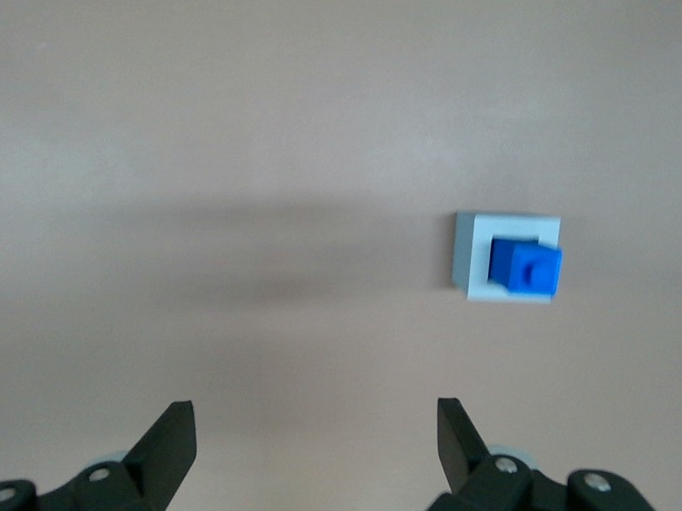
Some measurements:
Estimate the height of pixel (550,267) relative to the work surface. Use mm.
142 mm.
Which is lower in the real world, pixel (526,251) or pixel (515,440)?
Pixel (515,440).
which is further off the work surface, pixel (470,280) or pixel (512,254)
Pixel (512,254).
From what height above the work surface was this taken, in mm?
517 mm.
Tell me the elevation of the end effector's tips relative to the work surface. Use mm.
376 mm.
